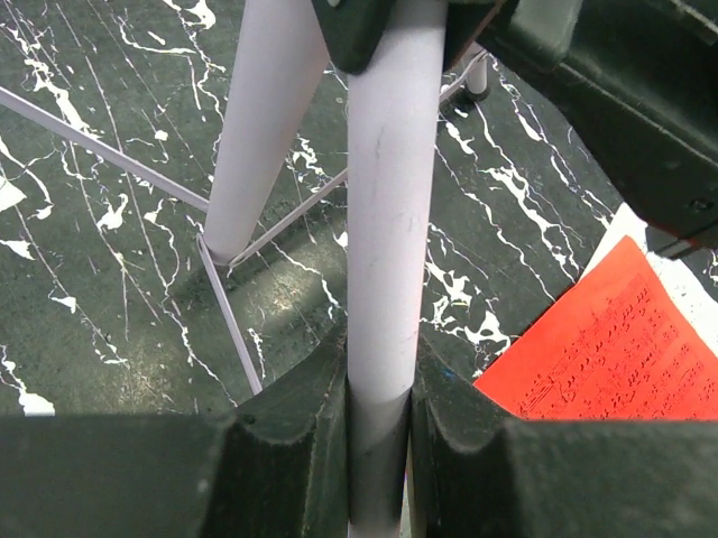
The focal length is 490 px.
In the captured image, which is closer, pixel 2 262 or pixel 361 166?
pixel 361 166

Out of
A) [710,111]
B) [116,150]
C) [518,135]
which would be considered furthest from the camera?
[518,135]

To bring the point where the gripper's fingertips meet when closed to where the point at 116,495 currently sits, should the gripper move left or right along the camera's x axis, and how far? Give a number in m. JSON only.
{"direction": "left", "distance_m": 0.022}

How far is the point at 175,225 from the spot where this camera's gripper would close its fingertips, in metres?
0.161

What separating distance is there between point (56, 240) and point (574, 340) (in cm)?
32.1

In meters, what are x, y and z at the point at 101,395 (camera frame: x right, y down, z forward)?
(-0.119, 0.059, 0.230)

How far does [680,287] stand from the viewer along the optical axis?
0.394 meters

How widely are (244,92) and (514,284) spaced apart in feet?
0.854

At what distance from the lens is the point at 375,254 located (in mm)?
77

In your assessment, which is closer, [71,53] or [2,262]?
[2,262]

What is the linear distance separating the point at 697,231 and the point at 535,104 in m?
0.320

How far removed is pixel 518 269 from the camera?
0.338 m

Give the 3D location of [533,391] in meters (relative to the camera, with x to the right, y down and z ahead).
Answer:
(0.115, 0.081, 0.311)

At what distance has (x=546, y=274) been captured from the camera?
346 millimetres

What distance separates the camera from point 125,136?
0.883ft

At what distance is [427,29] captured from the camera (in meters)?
0.062

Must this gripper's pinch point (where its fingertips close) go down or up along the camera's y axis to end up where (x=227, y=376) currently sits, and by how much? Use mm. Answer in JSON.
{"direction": "down", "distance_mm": 36}

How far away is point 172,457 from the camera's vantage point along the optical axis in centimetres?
3.2

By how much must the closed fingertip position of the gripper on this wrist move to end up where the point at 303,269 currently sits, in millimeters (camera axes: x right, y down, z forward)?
(-38, -19, 133)

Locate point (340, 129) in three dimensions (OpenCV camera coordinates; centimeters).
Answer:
(-1.1, -9.1, 31.9)

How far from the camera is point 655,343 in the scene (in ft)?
1.192

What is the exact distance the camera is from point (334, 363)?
104 mm

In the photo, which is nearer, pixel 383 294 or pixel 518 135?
pixel 383 294

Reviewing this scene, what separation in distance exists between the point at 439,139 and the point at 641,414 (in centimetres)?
24.7

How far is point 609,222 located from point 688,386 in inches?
5.62

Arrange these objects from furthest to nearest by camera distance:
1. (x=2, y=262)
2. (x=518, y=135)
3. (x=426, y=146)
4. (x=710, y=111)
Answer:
(x=518, y=135) → (x=2, y=262) → (x=710, y=111) → (x=426, y=146)

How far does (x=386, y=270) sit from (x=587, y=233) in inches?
13.59
